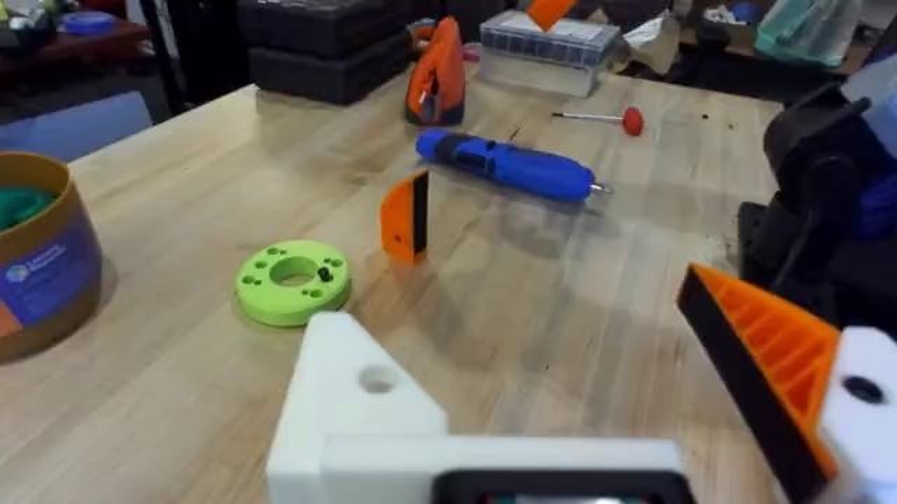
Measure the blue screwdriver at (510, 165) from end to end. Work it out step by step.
Real span ≈ 22.7 cm
Edge pixels: (416, 142), (612, 191)
Apparent span = √((612 - 416)² + (191 - 142)²) = 202 px
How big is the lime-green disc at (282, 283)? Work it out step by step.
Real span ≈ 8.7 cm
Edge pixels: (236, 283), (349, 283)
Apparent span = 349 - 236 = 113 px
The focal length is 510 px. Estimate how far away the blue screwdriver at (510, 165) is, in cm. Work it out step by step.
Depth = focal length · real span / apparent span = 510 · 22.7 / 202 = 57.3 cm
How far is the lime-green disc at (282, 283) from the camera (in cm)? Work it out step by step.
Depth = focal length · real span / apparent span = 510 · 8.7 / 113 = 39.3 cm
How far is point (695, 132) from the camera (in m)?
0.722
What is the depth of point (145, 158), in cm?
58.5
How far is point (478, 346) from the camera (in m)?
0.381
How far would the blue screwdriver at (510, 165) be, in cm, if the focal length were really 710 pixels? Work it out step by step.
Depth = focal length · real span / apparent span = 710 · 22.7 / 202 = 79.8 cm
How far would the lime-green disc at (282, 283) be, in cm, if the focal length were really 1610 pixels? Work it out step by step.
Depth = focal length · real span / apparent span = 1610 · 8.7 / 113 = 124.0 cm
